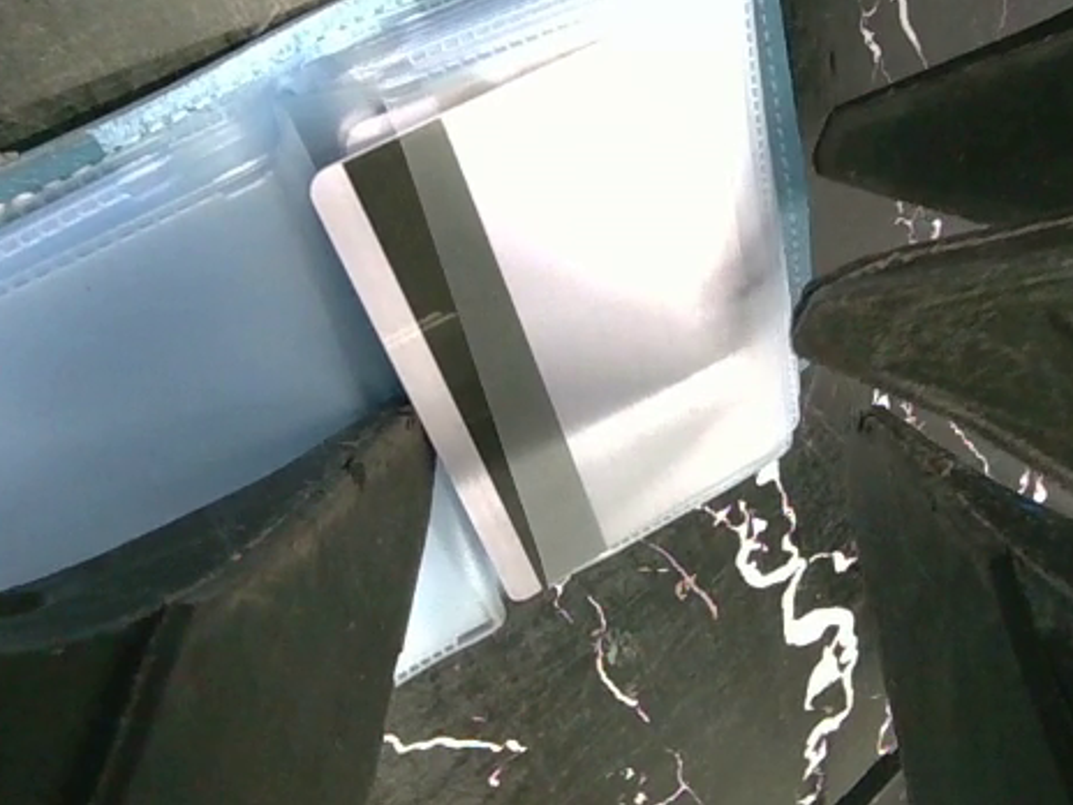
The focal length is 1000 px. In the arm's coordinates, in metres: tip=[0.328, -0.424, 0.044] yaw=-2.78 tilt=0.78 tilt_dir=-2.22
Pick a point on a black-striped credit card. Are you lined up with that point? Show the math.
Black-striped credit card: at (590, 269)
Going straight down, the gripper lands at: (601, 397)
Offset right in the image ≈ 0.000 m
Offset up in the image ≈ 0.022 m
Image right, in the arm's axes = (cos(yaw), sin(yaw)) = (cos(-2.78), sin(-2.78)) = (-0.935, -0.354)
Image up, in the arm's axes = (-sin(yaw), cos(yaw)) = (0.354, -0.935)
Move = offset right * image right + offset up * image up = 0.000 * (-0.935, -0.354) + 0.022 * (0.354, -0.935) = (0.008, -0.021) m
New position = tip + move = (0.328, -0.424) + (0.008, -0.021) = (0.336, -0.445) m
Distance to move = sqrt(0.008^2 + (-0.021)^2) = 0.022 m
Lined up (within 0.02 m)? 0.022 >= 0.02, so no
